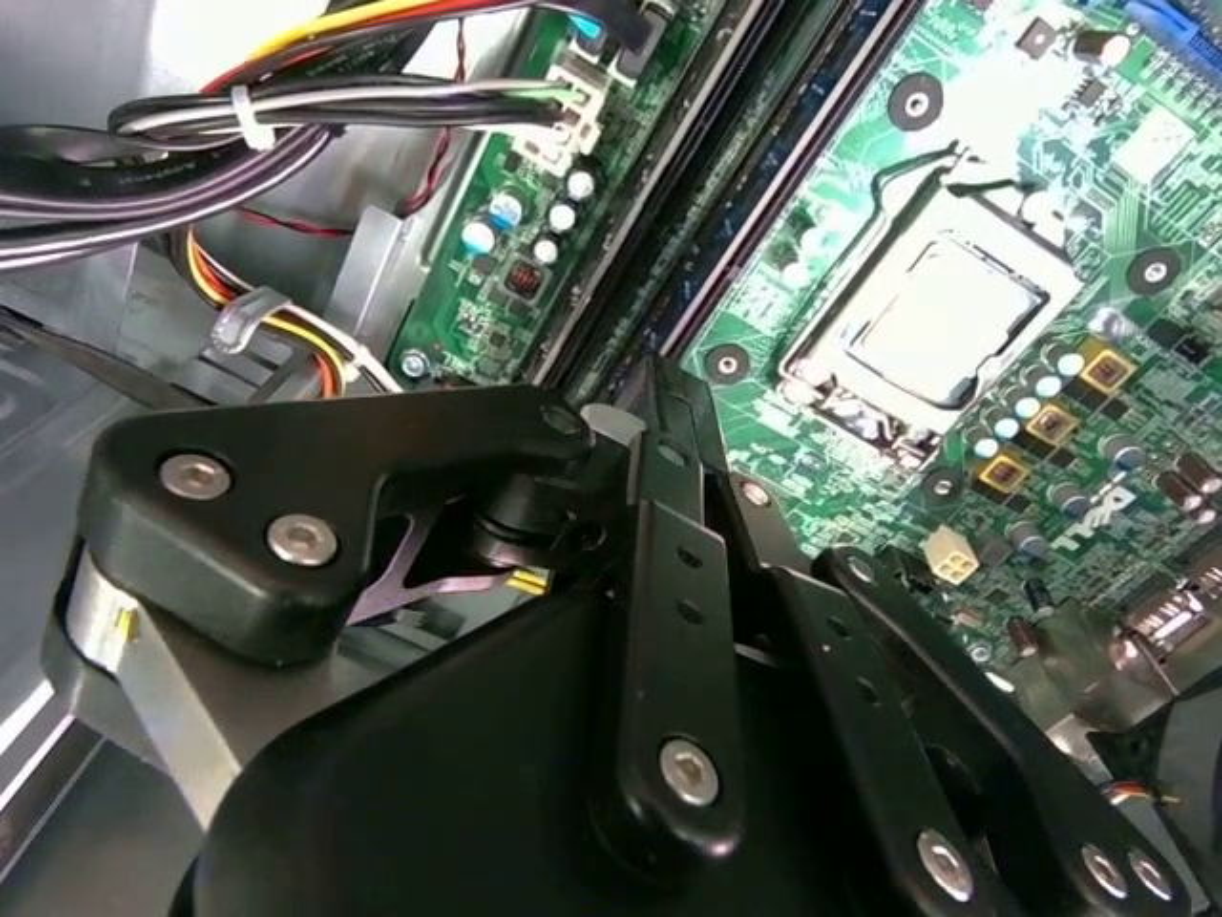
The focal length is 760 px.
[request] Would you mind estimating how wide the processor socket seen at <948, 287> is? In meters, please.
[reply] 0.065 meters
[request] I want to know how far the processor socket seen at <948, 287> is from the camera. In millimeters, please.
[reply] 184 millimeters
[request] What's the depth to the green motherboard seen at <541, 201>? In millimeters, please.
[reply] 178 millimeters
